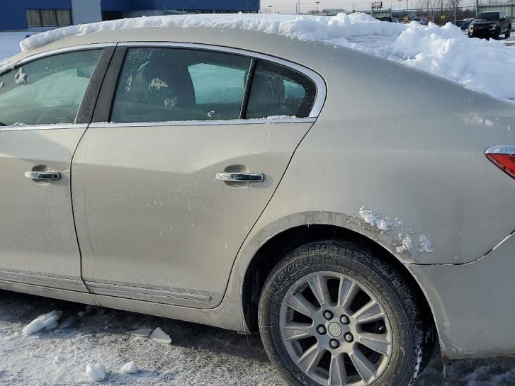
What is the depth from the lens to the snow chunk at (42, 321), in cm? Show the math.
Edge pixels: (21, 330), (61, 317)
Physical size across the line of sight ≈ 24.2 cm
Size in the image = √((61 - 21)² + (330 - 317)²) = 42 px
Focal length ≈ 700 px
Distance = focal length × physical size / size in the image = 700 × 24.2 / 42 = 403.3 cm
